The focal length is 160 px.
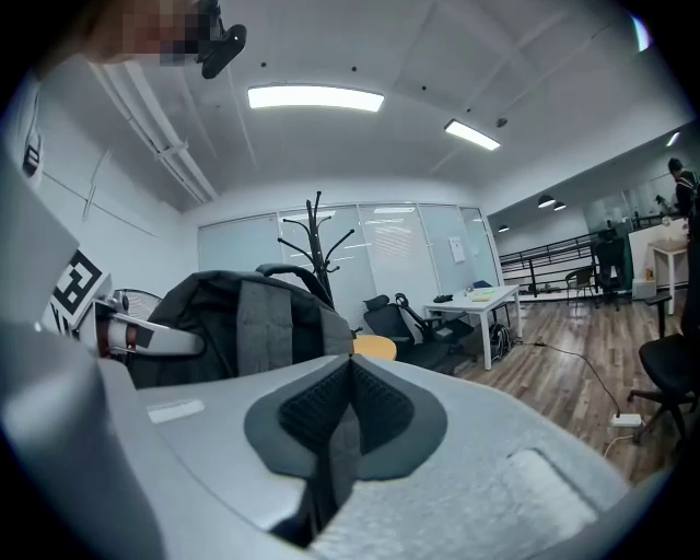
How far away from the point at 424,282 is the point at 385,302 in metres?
0.773

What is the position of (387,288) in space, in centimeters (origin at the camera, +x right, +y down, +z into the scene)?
(47.7, 16.4, 210.7)

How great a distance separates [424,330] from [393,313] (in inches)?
16.47

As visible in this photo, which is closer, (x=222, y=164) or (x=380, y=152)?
(x=222, y=164)

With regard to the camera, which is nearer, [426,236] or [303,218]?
[303,218]

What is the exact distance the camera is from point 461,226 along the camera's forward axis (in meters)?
2.653

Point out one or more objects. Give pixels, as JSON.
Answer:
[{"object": "backpack", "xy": [235, 312]}]

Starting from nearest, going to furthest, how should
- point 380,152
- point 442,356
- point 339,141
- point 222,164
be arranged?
point 442,356 < point 222,164 < point 339,141 < point 380,152

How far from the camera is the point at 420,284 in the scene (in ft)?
7.345

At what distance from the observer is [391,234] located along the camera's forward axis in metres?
2.231

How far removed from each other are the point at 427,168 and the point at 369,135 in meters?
1.248

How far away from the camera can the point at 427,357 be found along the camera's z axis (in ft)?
4.446

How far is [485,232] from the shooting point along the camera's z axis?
2879 millimetres

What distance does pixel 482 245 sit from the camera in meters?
2.785

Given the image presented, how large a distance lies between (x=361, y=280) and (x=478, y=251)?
2.485 meters

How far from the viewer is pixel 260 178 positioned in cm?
185.3

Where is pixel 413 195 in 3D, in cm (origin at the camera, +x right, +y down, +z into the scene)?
(102.6, -130.8, 244.3)

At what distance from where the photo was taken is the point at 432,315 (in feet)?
6.952
